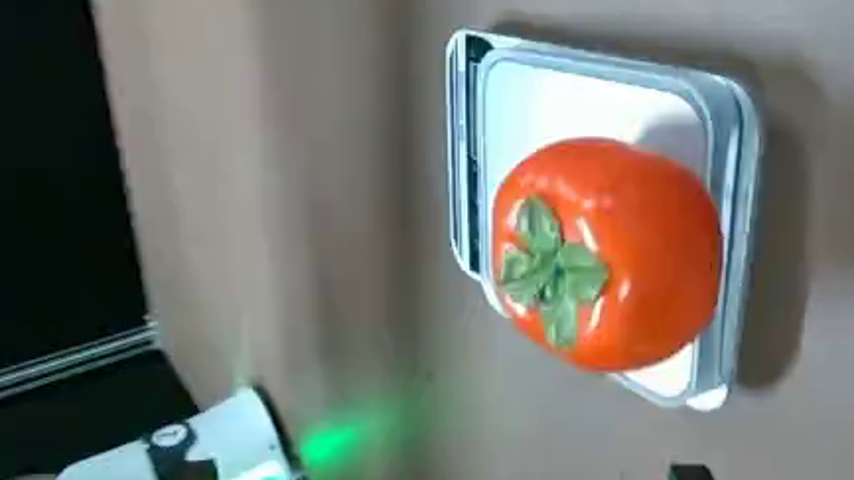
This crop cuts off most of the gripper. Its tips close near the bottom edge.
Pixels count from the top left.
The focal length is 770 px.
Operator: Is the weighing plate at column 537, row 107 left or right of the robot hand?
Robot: right
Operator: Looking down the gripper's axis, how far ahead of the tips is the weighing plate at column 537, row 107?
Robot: approximately 20.1 cm
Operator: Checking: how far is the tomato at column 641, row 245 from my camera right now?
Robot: approximately 24.0 cm
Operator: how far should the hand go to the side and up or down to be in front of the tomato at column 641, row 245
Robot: 5.5 cm right, then 3.1 cm up
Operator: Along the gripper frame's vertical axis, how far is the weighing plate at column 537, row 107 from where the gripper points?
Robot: 7.5 cm up
